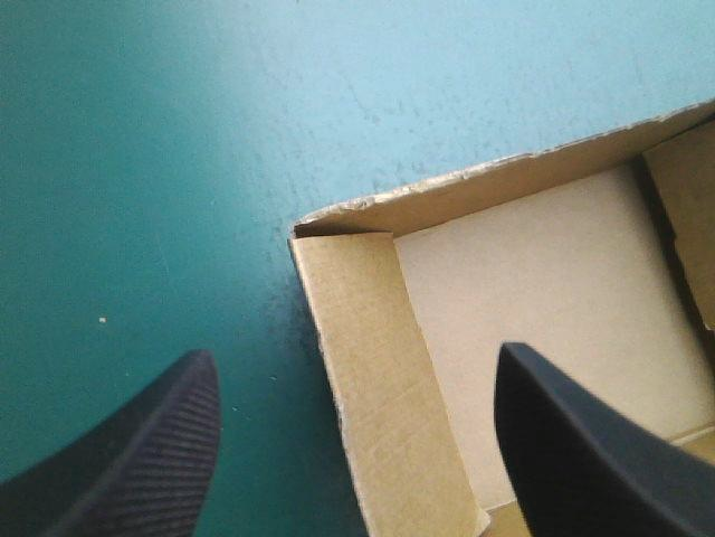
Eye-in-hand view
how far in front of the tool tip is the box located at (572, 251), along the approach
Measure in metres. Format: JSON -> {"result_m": 0.227}
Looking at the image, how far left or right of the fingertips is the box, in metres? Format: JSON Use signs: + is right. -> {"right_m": 0.140}
